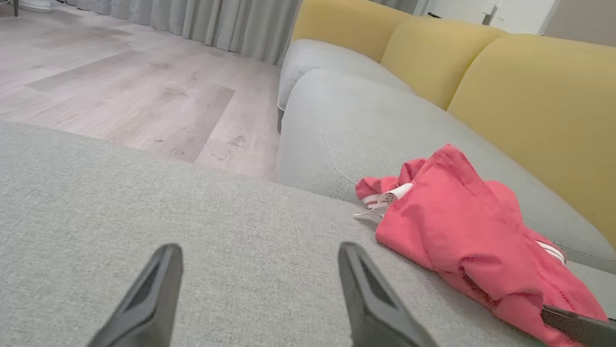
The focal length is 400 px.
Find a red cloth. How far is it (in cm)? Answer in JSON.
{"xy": [453, 225], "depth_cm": 31.1}
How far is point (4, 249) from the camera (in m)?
0.228
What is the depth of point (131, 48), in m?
2.506
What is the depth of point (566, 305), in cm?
27.7
